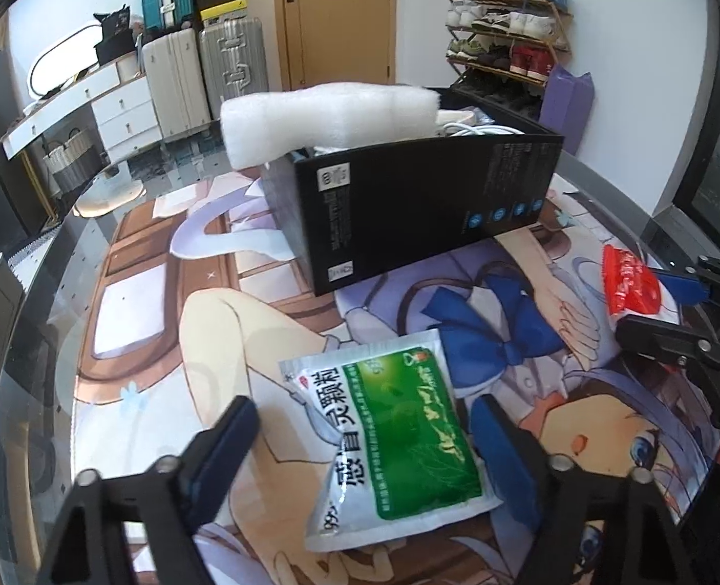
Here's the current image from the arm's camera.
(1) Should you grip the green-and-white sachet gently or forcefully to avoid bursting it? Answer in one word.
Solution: Gently
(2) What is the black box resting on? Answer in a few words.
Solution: The printed mat
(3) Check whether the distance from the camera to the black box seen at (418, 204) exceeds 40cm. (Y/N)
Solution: N
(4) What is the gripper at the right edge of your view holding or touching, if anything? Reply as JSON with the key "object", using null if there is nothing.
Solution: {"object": "red packet"}
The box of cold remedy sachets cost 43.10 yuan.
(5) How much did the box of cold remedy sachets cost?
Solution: The box of cold remedy sachets cost 43.10 yuan.
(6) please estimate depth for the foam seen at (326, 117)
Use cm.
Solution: Close to 10.7cm.
